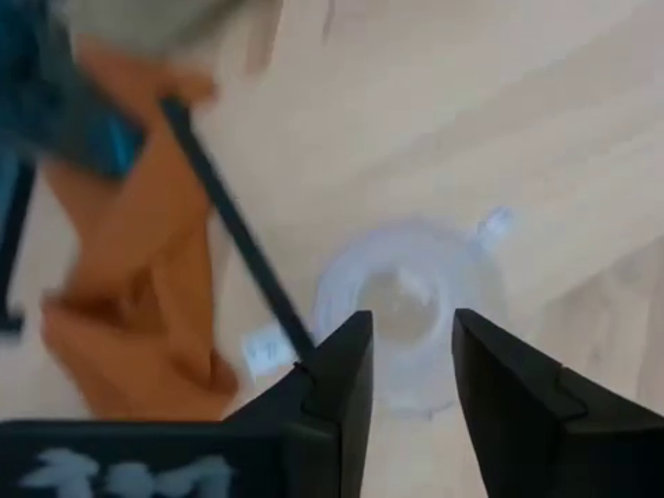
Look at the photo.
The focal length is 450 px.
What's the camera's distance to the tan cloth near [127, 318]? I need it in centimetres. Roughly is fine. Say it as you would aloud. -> thirty-seven centimetres
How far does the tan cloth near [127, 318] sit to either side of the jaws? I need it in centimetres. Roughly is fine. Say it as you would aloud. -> left twenty-one centimetres
